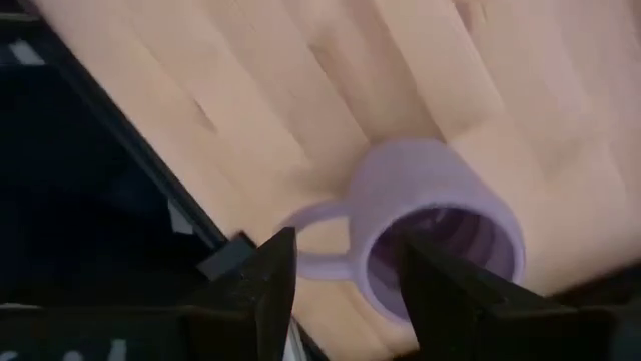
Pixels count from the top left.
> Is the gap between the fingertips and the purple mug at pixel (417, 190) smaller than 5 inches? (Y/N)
Y
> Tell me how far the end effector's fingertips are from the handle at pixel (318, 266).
It measures 67 millimeters.
